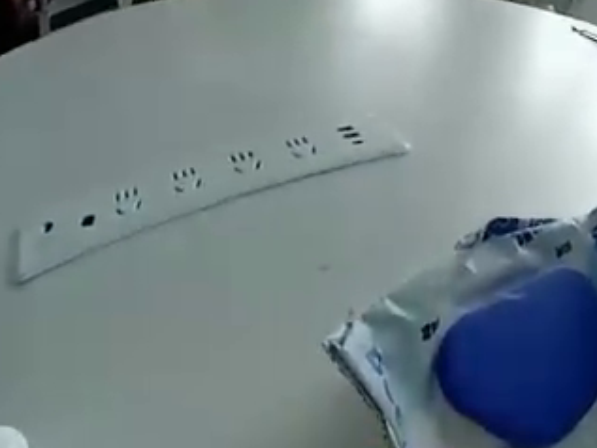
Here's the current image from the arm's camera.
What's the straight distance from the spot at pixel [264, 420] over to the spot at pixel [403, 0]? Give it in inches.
About 30.3 inches, straight-line.
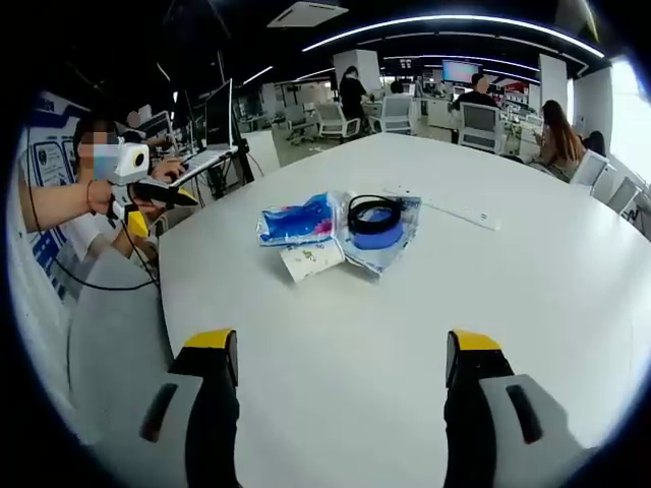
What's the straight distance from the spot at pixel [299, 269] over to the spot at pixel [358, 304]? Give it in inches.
About 3.8 inches, straight-line.
